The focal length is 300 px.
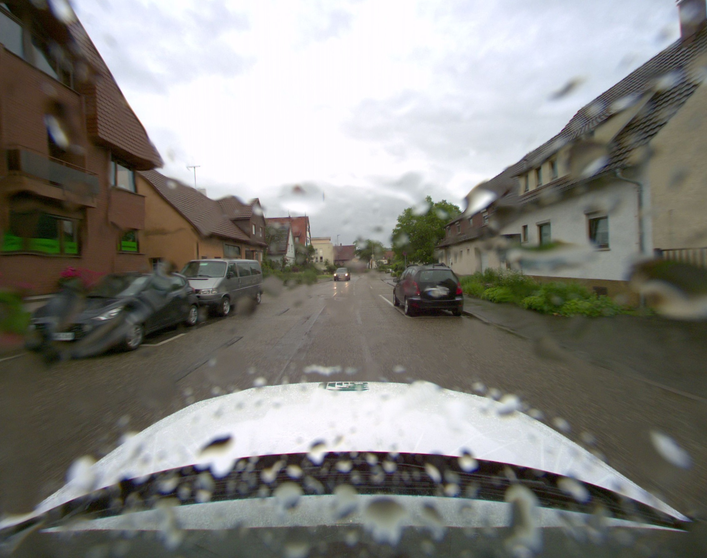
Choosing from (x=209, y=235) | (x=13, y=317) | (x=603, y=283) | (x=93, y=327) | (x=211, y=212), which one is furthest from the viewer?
(x=211, y=212)

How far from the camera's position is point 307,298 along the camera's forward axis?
601 inches

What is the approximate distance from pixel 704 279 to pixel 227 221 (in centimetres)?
2866

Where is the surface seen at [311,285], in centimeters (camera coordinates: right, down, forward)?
(-380, 56, 2668)

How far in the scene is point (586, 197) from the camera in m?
11.0

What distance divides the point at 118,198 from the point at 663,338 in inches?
700

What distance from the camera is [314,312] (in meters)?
10.5

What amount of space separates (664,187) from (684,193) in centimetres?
53

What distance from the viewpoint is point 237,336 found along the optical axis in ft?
22.1

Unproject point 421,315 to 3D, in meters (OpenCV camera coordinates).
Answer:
(2.07, 1.12, 9.60)

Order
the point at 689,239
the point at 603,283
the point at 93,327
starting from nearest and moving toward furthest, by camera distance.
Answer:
1. the point at 93,327
2. the point at 689,239
3. the point at 603,283

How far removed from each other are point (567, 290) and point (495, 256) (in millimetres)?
9995

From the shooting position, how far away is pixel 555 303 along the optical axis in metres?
9.09

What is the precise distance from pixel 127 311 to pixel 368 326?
208 inches

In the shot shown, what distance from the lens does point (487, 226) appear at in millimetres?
20418

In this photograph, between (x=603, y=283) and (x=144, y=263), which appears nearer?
(x=603, y=283)

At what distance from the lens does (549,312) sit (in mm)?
9151

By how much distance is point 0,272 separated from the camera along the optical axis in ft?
26.6

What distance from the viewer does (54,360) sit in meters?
4.89

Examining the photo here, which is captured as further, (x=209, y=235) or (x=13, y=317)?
(x=209, y=235)

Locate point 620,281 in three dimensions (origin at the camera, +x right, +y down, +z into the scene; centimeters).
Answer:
(819, 5, 984)

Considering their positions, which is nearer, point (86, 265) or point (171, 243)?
point (86, 265)

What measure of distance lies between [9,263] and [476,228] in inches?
958
